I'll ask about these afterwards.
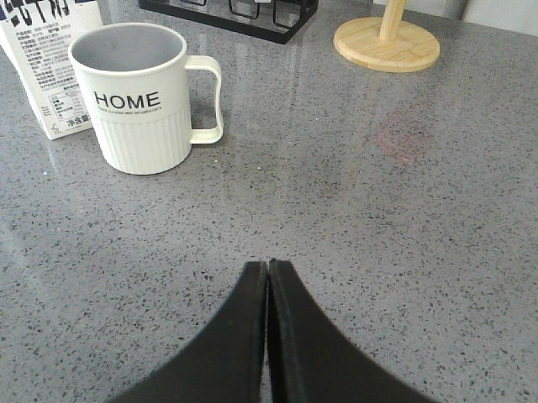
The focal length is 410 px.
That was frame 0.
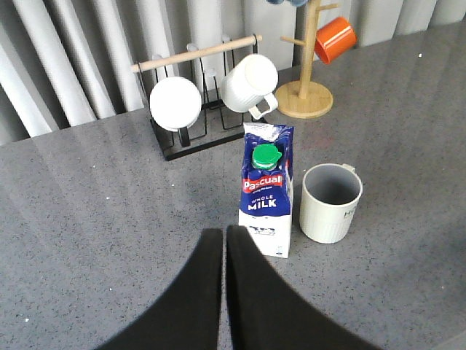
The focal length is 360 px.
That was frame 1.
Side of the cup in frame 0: left.
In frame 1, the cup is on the right.
